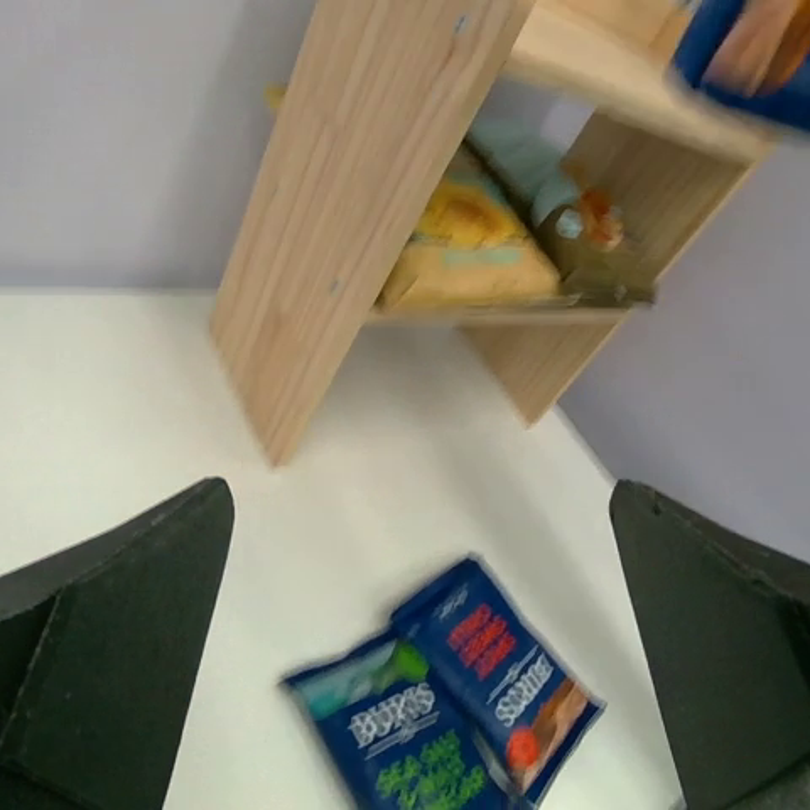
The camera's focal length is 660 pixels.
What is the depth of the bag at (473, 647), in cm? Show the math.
Real size ~ 19.0 cm
Edges: (423, 588), (566, 756)
Apparent size = sqrt((566 - 423)**2 + (756 - 588)**2) = 221 px
Depth = focal length * real size / apparent size = 660 * 19.0 / 221 = 56.7 cm
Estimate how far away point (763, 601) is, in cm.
8.4
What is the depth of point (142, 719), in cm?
10.2
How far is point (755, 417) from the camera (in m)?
0.83
